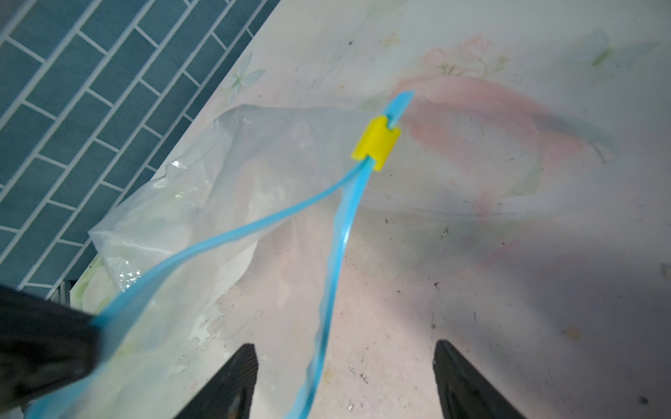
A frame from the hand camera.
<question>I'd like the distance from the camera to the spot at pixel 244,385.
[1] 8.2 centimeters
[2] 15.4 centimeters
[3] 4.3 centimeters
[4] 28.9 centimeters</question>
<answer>[1]</answer>
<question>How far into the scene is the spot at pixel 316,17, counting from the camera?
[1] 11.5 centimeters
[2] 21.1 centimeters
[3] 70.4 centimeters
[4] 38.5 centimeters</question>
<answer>[4]</answer>
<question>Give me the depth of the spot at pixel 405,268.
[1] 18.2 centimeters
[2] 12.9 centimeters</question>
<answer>[1]</answer>
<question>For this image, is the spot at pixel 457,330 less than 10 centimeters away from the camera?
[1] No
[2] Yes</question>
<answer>[1]</answer>
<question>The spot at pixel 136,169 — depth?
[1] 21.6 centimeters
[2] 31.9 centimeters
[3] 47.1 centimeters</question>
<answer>[3]</answer>
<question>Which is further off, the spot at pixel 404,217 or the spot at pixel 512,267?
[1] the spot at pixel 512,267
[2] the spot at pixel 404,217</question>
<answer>[2]</answer>
